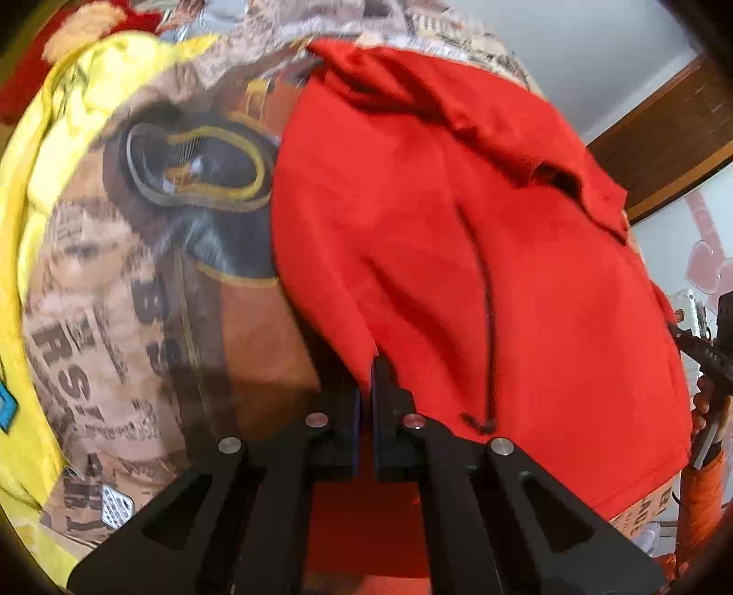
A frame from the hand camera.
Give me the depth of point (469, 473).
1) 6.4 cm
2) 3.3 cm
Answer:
1) 6.4 cm
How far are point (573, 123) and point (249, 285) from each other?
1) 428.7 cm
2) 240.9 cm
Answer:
2) 240.9 cm
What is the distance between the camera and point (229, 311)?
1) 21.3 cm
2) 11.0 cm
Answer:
2) 11.0 cm
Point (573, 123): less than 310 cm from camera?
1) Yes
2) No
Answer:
1) Yes
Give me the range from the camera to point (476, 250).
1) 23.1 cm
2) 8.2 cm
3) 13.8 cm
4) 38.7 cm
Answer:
3) 13.8 cm
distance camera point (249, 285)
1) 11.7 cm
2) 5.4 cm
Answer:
1) 11.7 cm
